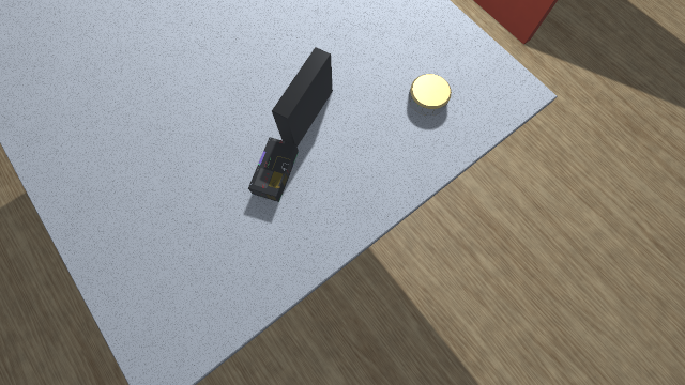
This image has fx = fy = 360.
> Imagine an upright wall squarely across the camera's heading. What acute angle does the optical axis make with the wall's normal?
72 deg
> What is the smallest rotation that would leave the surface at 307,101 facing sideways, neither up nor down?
0 deg
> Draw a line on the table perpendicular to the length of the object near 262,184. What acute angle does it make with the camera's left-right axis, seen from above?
17 deg
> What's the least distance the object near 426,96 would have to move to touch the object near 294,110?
16.4 centimetres
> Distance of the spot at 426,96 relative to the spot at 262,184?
37.5 centimetres
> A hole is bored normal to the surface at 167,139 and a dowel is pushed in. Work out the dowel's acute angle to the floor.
90 deg
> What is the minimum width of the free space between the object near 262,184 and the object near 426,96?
25.9 centimetres
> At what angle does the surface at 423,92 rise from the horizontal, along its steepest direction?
0 deg
